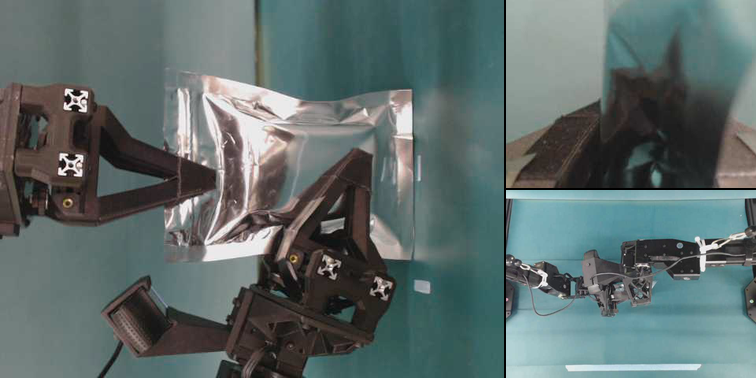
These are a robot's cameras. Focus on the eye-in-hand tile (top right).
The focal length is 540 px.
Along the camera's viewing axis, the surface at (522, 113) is 18.9cm out.
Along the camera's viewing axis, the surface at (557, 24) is 21.4cm out.
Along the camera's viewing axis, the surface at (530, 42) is 20.8cm out.
